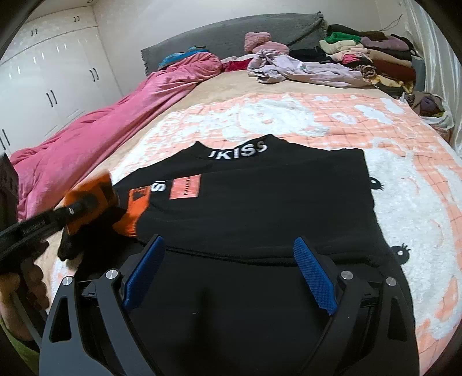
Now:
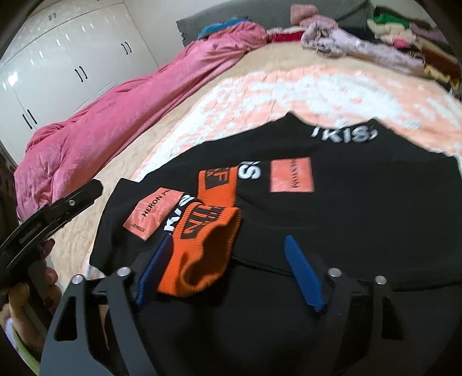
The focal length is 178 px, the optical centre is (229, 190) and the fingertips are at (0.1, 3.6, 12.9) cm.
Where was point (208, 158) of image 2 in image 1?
[138, 180]
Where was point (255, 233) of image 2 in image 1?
[158, 225]
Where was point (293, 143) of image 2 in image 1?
[194, 164]
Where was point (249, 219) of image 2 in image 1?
[155, 217]
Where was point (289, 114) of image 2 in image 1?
[197, 143]
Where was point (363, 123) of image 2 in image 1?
[252, 140]
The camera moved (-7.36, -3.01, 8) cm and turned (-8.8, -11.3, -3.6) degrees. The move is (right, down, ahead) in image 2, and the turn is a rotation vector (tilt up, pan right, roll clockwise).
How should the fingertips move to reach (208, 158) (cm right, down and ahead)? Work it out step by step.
In image 1: (138, 180)
Lens distortion: too large to triangulate
Depth ~ 22.1 cm
Right of the camera = (x - centre x) * depth / focal length = (208 - 229) * 22.1 / 178 = -2.6 cm
Down from the camera = (y - centre y) * depth / focal length = (158 - 190) * 22.1 / 178 = -4.0 cm
From the fingertips = (right, down, depth) - fingertips = (-2.6, -4.0, 22.1) - (0.1, 3.6, 12.9) = (-2.7, -7.6, 9.2) cm
Between the fingers? no
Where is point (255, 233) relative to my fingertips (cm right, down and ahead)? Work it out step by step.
In image 1: (158, 225)
Lens distortion: too large to triangulate
Depth ~ 13.8 cm
Right of the camera ~ 2.1 cm
Down from the camera ~ 3.5 cm
From the fingertips = (right, down, depth) - fingertips = (2.1, 3.5, 13.8) - (0.1, 3.6, 12.9) = (2.0, -0.1, 0.9) cm
Between the fingers? maybe
